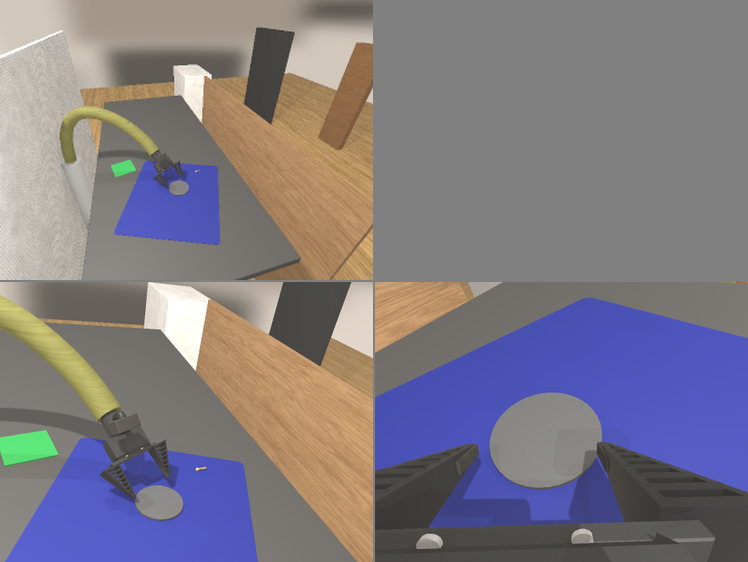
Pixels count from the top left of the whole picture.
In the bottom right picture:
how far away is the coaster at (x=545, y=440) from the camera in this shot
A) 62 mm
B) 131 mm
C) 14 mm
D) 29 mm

B

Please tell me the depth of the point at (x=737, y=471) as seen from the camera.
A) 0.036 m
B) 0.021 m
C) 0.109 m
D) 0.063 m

C

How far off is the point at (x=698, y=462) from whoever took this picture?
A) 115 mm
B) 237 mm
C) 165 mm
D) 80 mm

A

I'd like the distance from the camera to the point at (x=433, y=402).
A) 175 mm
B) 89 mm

A

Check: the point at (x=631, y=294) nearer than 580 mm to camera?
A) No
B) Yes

B

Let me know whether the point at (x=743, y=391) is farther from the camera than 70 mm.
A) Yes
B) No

A

